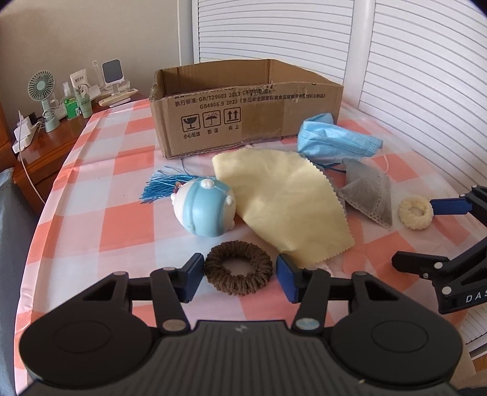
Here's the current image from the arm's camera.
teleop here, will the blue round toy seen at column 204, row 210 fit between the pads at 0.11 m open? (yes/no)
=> Yes
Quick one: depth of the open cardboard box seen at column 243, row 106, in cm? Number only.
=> 24.0
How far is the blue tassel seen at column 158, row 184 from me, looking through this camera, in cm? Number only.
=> 22.5
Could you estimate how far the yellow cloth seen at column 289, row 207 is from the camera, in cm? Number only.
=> 16.8
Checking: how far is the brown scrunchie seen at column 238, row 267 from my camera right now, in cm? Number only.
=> 15.3
